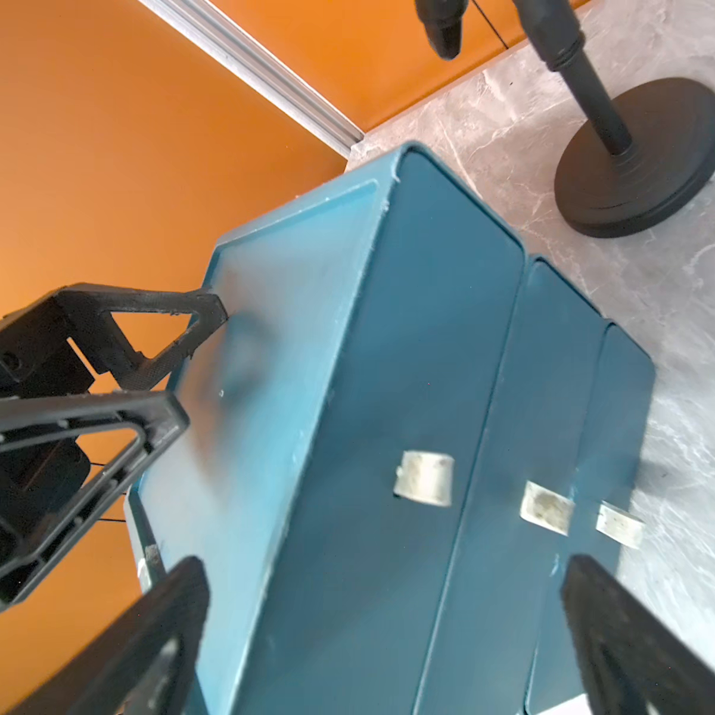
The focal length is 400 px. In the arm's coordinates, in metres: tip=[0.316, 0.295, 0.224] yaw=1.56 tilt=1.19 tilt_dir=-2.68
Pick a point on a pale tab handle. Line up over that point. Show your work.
Pale tab handle: pixel (422, 476)
Going straight down, the gripper lands at: (681, 588)
Gap right in the picture ≈ -0.007 m
Gap up in the picture ≈ 0.027 m
Picture right, in the arm's axes = (cos(yaw), sin(yaw)) = (cos(1.56), sin(1.56)) = (0.011, 1.000)
Picture up, in the arm's axes = (-sin(yaw), cos(yaw)) = (-1.000, 0.011)
Move = gap right × picture right + gap up × picture up = -0.007 × (0.011, 1.000) + 0.027 × (-1.000, 0.011) = (-0.027, -0.007) m
Target = tip + move = (0.316, 0.295) + (-0.027, -0.007) = (0.289, 0.288) m
Distance to move = √((-0.027)² + (-0.007)²) = 0.028 m
Lined up already (within 0.02 m)? 0.028 ≥ 0.02, so no
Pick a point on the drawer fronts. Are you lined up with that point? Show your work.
Drawer fronts: pixel (415, 370)
Going straight down, the gripper lands at: (681, 588)
Gap right in the picture ≈ -0.002 m
Gap up in the picture ≈ 0.056 m
Picture right, in the arm's axes = (cos(yaw), sin(yaw)) = (cos(1.56), sin(1.56)) = (0.011, 1.000)
Picture up, in the arm's axes = (-sin(yaw), cos(yaw)) = (-1.000, 0.011)
Move = gap right × picture right + gap up × picture up = -0.002 × (0.011, 1.000) + 0.056 × (-1.000, 0.011) = (-0.056, -0.001) m
Target = tip + move = (0.316, 0.295) + (-0.056, -0.001) = (0.260, 0.294) m
Distance to move = √((-0.056)² + (-0.001)²) = 0.056 m
Lined up (within 0.02 m)? 0.056 ≥ 0.02, so no
